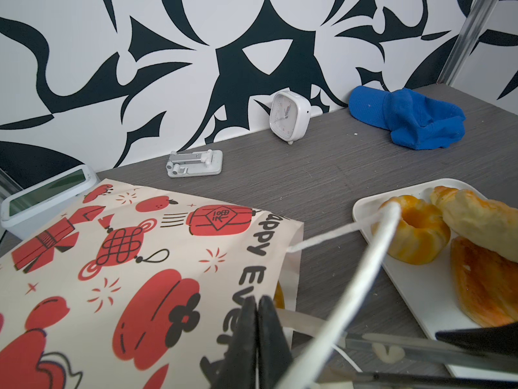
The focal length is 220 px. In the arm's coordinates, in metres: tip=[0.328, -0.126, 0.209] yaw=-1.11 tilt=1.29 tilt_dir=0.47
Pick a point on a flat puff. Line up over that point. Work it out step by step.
Flat puff: pixel (491, 292)
Spot straight below the gripper: (266, 384)
Error right in the picture ≈ 0.260 m
Error up in the picture ≈ 0.064 m
Picture right, in the arm's axes = (cos(yaw), sin(yaw)) = (cos(-1.11), sin(-1.11)) = (0.445, -0.896)
Picture up, in the arm's axes = (-sin(yaw), cos(yaw)) = (0.896, 0.445)
Move = error right * picture right + error up * picture up = 0.260 * (0.445, -0.896) + 0.064 * (0.896, 0.445) = (0.173, -0.204) m
Goal = tip + move = (0.328, -0.126) + (0.173, -0.204) = (0.501, -0.330) m
Distance to move = sqrt(0.173^2 + (-0.204)^2) = 0.267 m
Lined up to begin with (within 0.02 m)? 0.267 >= 0.02, so no
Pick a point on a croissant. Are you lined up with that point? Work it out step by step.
Croissant: pixel (491, 225)
Spot straight below the gripper: (266, 384)
Error right in the picture ≈ 0.256 m
Error up in the picture ≈ 0.108 m
Picture right, in the arm's axes = (cos(yaw), sin(yaw)) = (cos(-1.11), sin(-1.11)) = (0.445, -0.896)
Picture up, in the arm's axes = (-sin(yaw), cos(yaw)) = (0.896, 0.445)
Move = error right * picture right + error up * picture up = 0.256 * (0.445, -0.896) + 0.108 * (0.896, 0.445) = (0.211, -0.181) m
Goal = tip + move = (0.328, -0.126) + (0.211, -0.181) = (0.539, -0.307) m
Distance to move = sqrt(0.211^2 + (-0.181)^2) = 0.278 m
Lined up (within 0.02 m)? 0.278 >= 0.02, so no
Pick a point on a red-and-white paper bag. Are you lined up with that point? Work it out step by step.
Red-and-white paper bag: pixel (125, 256)
Spot straight below the gripper: (266, 384)
Error right in the picture ≈ -0.101 m
Error up in the picture ≈ 0.053 m
Picture right, in the arm's axes = (cos(yaw), sin(yaw)) = (cos(-1.11), sin(-1.11)) = (0.445, -0.896)
Picture up, in the arm's axes = (-sin(yaw), cos(yaw)) = (0.896, 0.445)
Move = error right * picture right + error up * picture up = -0.101 * (0.445, -0.896) + 0.053 * (0.896, 0.445) = (0.003, 0.114) m
Goal = tip + move = (0.328, -0.126) + (0.003, 0.114) = (0.331, -0.012) m
Distance to move = sqrt(0.003^2 + 0.114^2) = 0.114 m
Lined up (within 0.02 m)? 0.114 >= 0.02, so no
